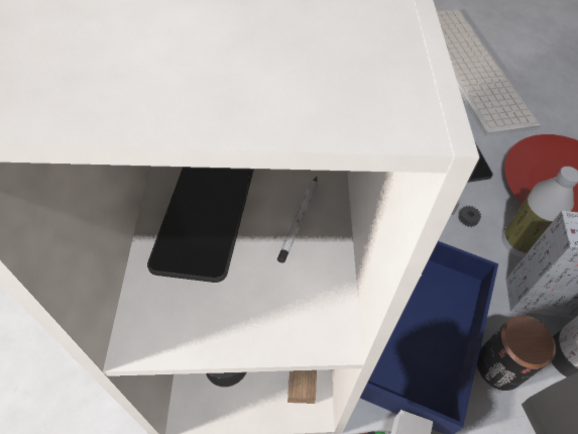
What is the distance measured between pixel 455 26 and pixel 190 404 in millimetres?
1043

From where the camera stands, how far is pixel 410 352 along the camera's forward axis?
722 millimetres

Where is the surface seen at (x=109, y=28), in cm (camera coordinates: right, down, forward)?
(-8.5, -9.0, 24.3)

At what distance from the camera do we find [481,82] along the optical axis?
1.062 m

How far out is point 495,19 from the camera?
1.237 metres

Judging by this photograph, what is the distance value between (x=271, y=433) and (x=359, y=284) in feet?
1.014

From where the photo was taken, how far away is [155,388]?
1.971 ft

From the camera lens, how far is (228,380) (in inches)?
26.12

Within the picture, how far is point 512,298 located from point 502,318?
0.121 ft

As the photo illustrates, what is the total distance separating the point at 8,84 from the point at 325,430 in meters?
0.576

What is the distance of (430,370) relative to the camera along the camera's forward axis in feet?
2.316

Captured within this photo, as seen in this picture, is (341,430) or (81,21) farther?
(341,430)

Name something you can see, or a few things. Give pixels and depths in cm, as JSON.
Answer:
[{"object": "can", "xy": [515, 352], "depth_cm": 61.2}]

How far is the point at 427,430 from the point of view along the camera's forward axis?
2.041 feet

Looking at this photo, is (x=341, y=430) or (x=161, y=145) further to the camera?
(x=341, y=430)

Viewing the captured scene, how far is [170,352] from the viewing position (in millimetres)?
434

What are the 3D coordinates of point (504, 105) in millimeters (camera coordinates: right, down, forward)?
(475, -245, 1021)
